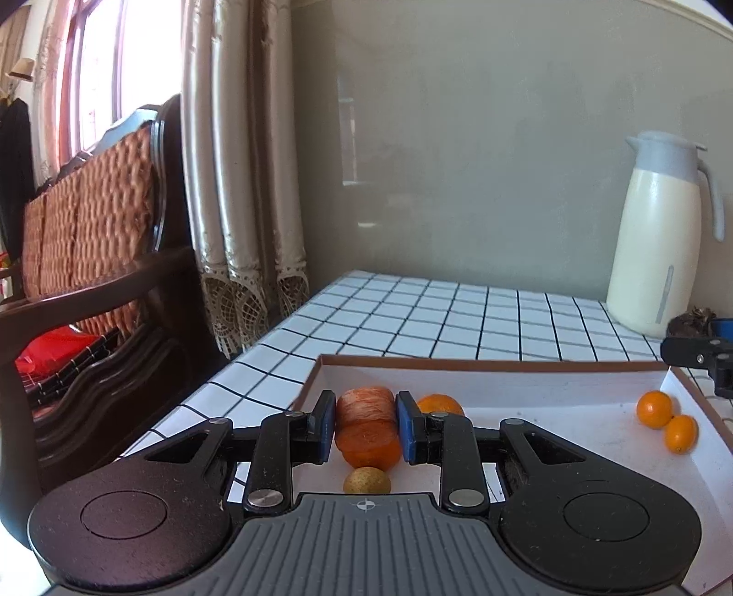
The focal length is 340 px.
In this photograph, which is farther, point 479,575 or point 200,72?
point 200,72

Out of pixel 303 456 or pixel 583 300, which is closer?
pixel 303 456

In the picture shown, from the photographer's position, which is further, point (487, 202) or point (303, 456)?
point (487, 202)

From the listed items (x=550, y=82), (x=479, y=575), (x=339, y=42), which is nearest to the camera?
(x=479, y=575)

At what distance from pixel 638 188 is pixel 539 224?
0.181m

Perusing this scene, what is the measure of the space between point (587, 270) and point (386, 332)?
353 millimetres

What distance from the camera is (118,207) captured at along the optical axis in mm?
591

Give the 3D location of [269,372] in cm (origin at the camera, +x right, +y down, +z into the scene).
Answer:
(-9.5, 5.6, 32.7)

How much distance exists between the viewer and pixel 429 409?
223 mm

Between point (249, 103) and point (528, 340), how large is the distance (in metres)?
0.544

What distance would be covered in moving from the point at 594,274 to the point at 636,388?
0.964 ft

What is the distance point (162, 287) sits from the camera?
1.852ft

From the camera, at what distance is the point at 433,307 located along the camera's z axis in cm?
45.8

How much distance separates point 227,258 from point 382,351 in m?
0.337

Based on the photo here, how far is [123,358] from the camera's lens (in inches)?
21.18

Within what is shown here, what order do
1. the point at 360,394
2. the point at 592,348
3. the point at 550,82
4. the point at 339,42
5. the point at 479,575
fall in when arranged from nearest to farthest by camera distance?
the point at 479,575 → the point at 360,394 → the point at 592,348 → the point at 550,82 → the point at 339,42

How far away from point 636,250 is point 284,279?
555mm

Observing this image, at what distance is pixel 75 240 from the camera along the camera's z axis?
734 millimetres

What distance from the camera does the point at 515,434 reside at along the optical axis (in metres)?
0.086

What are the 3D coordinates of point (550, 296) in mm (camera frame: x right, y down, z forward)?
(286, -31, 478)

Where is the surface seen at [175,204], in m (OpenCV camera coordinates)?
(-0.370, -0.217, 0.566)

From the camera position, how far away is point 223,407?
0.910ft

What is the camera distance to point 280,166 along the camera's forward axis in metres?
0.512
